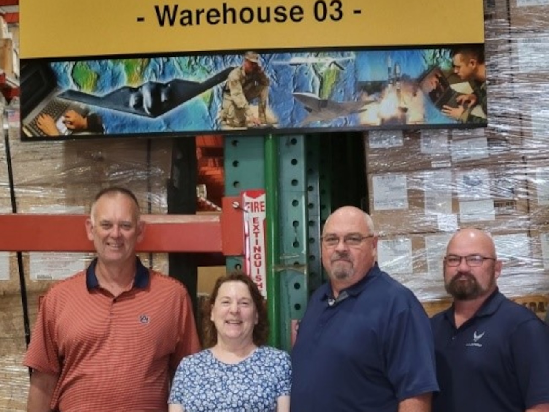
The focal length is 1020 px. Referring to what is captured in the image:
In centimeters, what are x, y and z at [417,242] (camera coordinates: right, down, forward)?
(58, 15, 413)

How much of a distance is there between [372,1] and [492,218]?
1016mm

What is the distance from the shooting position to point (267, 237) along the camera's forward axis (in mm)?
4106

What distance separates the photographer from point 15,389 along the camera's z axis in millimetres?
4427

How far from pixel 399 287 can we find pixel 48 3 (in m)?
1.92

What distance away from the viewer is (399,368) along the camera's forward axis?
3.30 meters

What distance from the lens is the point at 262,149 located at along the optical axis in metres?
4.24

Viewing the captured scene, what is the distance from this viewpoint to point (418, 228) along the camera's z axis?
13.6 feet

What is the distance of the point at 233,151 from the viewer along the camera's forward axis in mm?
4254

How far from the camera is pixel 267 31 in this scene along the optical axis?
4151 mm

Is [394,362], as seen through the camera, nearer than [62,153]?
Yes

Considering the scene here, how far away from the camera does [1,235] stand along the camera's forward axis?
13.6 feet

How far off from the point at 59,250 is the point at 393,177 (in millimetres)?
1395

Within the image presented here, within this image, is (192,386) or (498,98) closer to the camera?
(192,386)

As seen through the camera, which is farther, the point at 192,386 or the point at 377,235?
the point at 377,235

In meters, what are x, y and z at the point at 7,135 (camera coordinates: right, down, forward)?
(-1.18, -0.31, 4.52)

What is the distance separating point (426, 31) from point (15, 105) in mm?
1889

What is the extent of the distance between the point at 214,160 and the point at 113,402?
7905 millimetres

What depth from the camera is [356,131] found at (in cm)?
419

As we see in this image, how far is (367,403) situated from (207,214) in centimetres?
133

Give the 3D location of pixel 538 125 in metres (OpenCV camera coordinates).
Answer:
(1.09, -0.33, 4.20)
